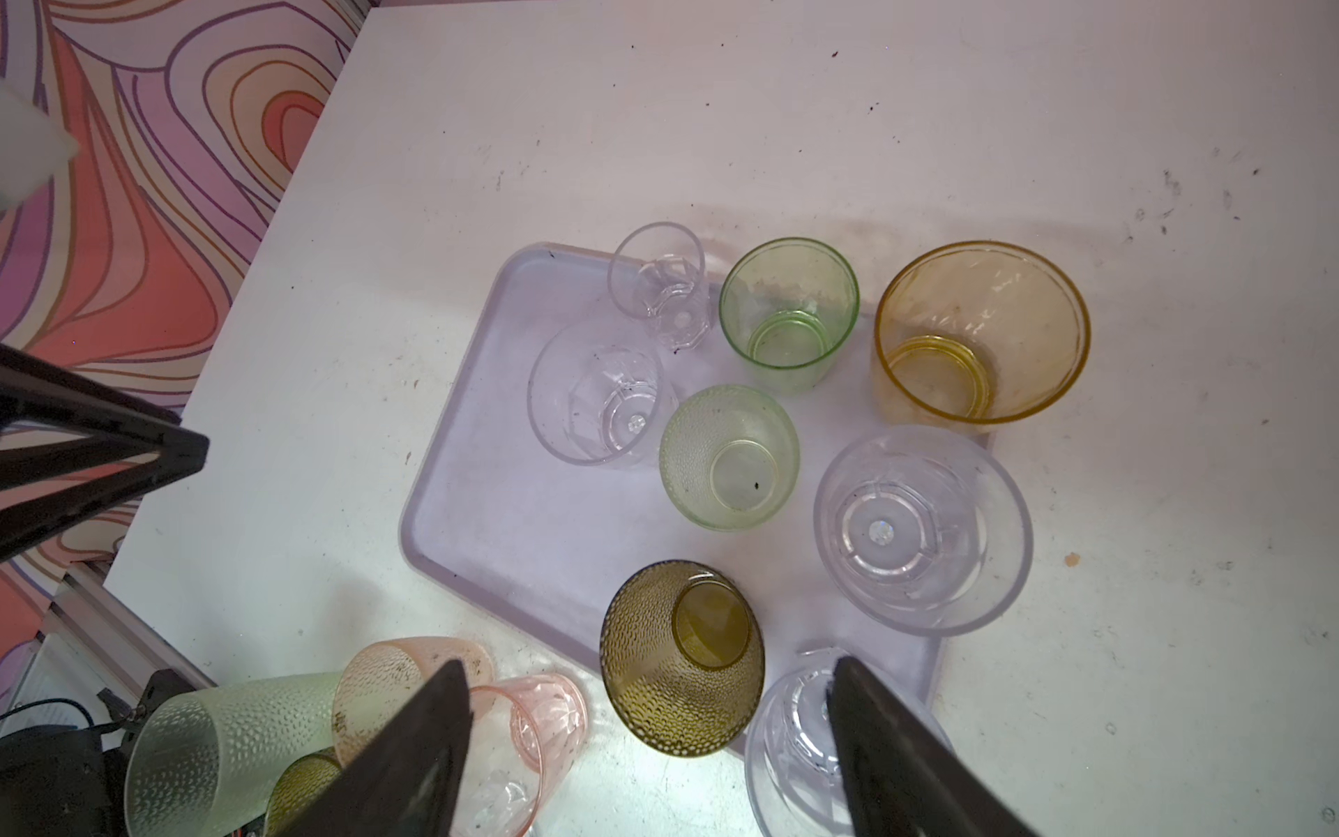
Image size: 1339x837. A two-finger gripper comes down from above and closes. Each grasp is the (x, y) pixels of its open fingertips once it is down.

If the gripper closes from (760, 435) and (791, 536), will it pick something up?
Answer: No

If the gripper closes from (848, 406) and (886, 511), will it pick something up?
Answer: Yes

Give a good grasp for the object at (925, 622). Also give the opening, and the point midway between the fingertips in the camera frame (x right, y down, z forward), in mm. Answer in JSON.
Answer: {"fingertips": [[851, 414], [1015, 466]], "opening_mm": 74, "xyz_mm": [141, 10, 232]}

